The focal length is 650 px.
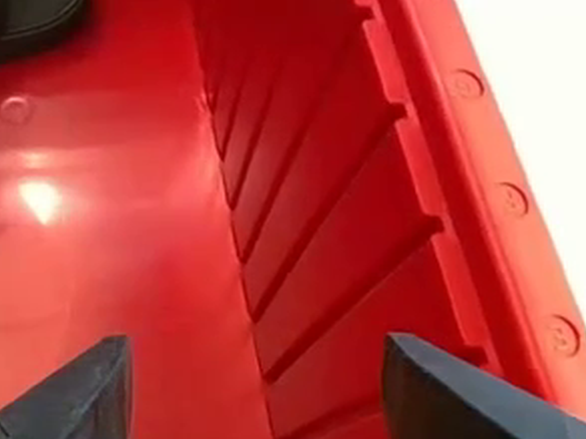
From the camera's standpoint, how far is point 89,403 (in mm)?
75

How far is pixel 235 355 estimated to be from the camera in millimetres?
314

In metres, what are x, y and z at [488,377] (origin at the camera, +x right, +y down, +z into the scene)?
(0.026, 0.021, 0.090)

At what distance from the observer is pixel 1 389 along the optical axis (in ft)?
0.921

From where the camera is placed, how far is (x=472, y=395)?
83mm

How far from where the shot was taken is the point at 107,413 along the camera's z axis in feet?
0.271

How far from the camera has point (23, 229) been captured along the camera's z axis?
0.315 metres

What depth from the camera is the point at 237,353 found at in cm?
31.4

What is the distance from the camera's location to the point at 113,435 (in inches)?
3.37

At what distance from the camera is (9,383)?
28.2 centimetres
